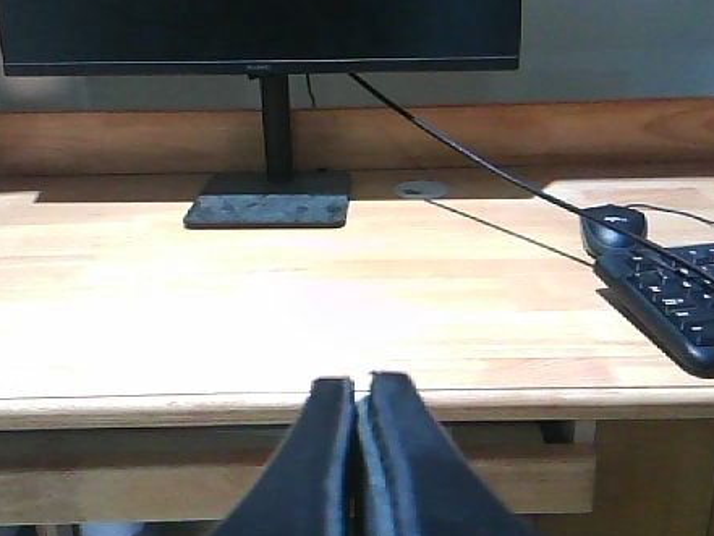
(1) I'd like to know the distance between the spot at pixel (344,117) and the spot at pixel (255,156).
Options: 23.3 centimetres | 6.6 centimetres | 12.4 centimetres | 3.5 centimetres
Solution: 12.4 centimetres
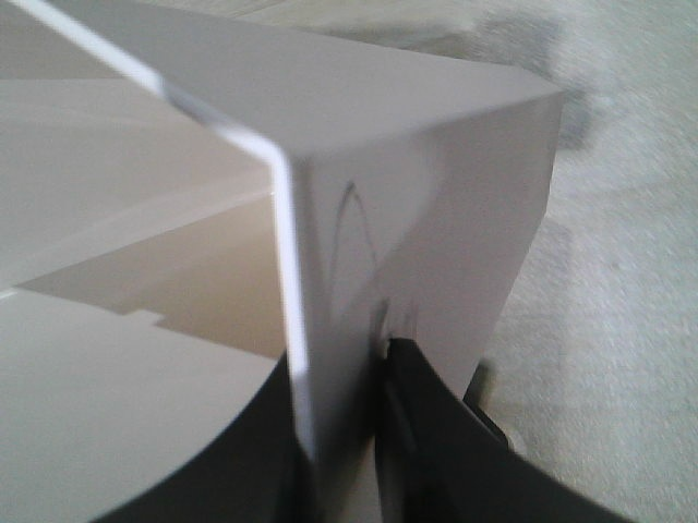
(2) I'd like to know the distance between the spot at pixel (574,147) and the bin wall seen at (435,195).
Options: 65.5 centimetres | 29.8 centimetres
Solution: 65.5 centimetres
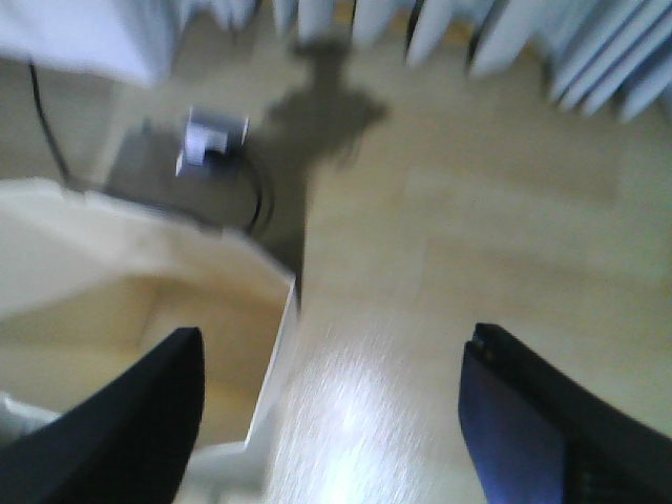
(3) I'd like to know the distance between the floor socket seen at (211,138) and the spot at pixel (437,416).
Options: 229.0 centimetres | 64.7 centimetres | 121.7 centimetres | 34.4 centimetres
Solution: 64.7 centimetres
